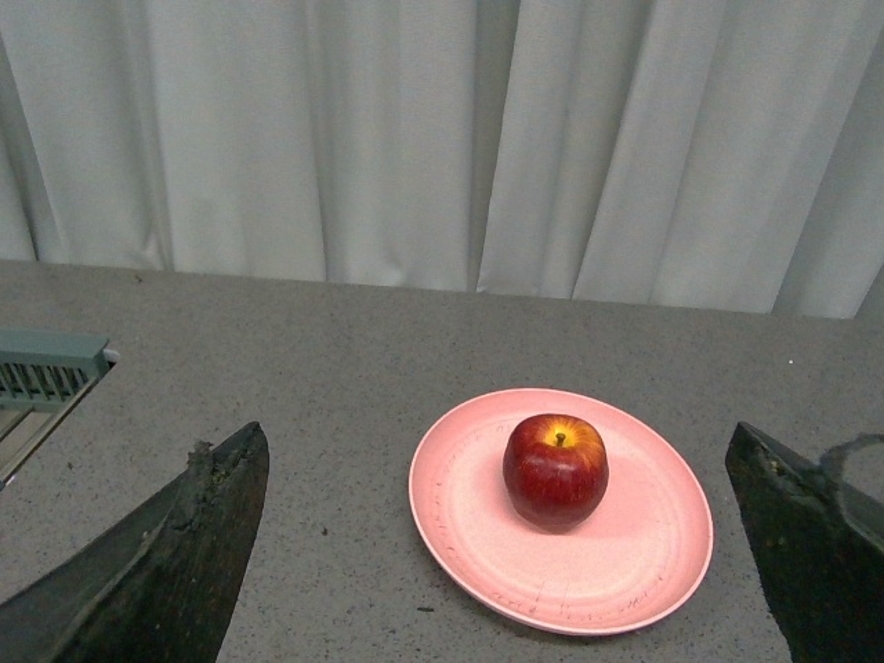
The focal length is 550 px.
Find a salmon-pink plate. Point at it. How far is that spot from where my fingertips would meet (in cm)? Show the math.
Where the fingertips would meet: pixel (496, 439), depth ~ 10.2 cm
Salmon-pink plate: pixel (609, 576), depth ~ 38.6 cm
Forward = object depth - fingertip depth = 38.6 - 10.2 = 28.4 cm
Right of the fingertips ~ 10.9 cm
Down from the fingertips ~ 14.9 cm
Total distance = sqrt(forward**2 + right**2 + down**2) = sqrt(28.4**2 + 10.9**2 + 14.9**2) = 33.9 cm
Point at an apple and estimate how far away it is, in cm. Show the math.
Location: (554, 456)
Opposite edges: (555, 413), (555, 531)
Size in pixels = 531 - 413 = 118 px
Real size ~ 8.5 cm
Distance from the camera = focal length * real size / size in pixels = 550 * 8.5 / 118 = 39.6 cm
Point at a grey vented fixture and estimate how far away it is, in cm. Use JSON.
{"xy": [50, 369], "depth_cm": 59.8}
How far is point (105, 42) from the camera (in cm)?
60.2
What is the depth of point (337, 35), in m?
0.578
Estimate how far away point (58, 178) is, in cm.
67.9
